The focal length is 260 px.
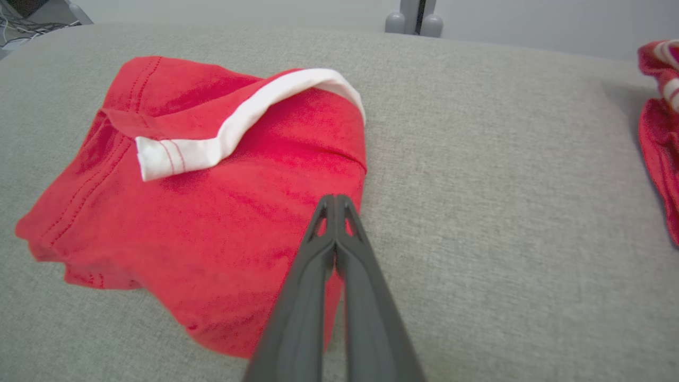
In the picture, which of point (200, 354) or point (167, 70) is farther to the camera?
point (167, 70)

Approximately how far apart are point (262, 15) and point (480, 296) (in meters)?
0.674

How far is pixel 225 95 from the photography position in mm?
163

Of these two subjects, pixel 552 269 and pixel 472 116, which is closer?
pixel 552 269

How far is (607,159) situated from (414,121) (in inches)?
5.31

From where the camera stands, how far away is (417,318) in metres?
0.131

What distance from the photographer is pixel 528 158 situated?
173 mm

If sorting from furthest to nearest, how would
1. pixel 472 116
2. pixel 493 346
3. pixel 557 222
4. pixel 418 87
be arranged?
pixel 418 87, pixel 472 116, pixel 557 222, pixel 493 346

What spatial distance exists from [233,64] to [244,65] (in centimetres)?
1.3

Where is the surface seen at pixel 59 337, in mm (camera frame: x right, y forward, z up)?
(-165, 144, -90)

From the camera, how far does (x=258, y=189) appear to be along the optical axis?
127mm

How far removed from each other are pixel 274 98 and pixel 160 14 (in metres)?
0.793

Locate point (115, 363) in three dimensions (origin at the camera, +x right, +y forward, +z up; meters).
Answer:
(-0.121, 0.135, -0.096)

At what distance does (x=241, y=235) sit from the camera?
118mm

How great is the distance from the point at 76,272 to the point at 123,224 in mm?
35

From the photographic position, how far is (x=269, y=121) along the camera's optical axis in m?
0.149

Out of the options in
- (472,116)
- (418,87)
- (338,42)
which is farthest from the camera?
(338,42)

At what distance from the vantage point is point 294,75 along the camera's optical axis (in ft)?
0.474

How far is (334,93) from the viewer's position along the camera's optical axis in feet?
0.523

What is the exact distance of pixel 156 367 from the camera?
0.131 metres

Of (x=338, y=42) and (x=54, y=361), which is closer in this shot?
(x=54, y=361)

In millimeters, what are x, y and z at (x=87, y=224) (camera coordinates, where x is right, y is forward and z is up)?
(-118, 118, -18)

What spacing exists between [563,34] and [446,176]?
491 mm
